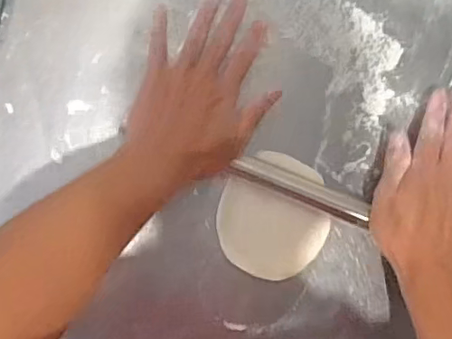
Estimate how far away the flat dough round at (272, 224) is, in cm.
47.7
